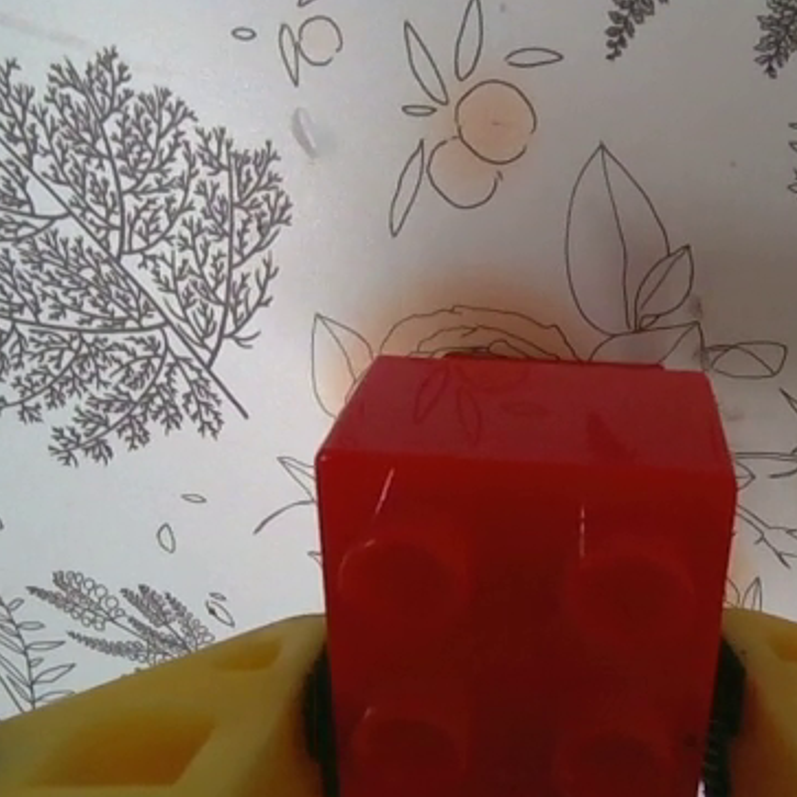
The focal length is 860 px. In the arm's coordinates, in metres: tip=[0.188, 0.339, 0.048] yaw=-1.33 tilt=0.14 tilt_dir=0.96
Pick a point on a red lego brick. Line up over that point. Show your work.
Red lego brick: at (523, 517)
Where the gripper would land: (524, 650)
Gap right in the picture ≈ 0.001 m
Gap up in the picture ≈ 0.025 m
Picture right, in the arm's axes = (cos(yaw), sin(yaw)) = (cos(-1.33), sin(-1.33)) = (0.238, -0.971)
Picture up, in the arm's axes = (-sin(yaw), cos(yaw)) = (0.971, 0.238)
Move = gap right * picture right + gap up * picture up = 0.001 * (0.238, -0.971) + 0.025 * (0.971, 0.238) = (0.025, 0.005) m
Goal = tip + move = (0.188, 0.339) + (0.025, 0.005) = (0.213, 0.344) m
Length of the move = sqrt(0.025^2 + 0.005^2) = 0.025 m
Already lined up (within 0.02 m)? 0.025 >= 0.02, so no
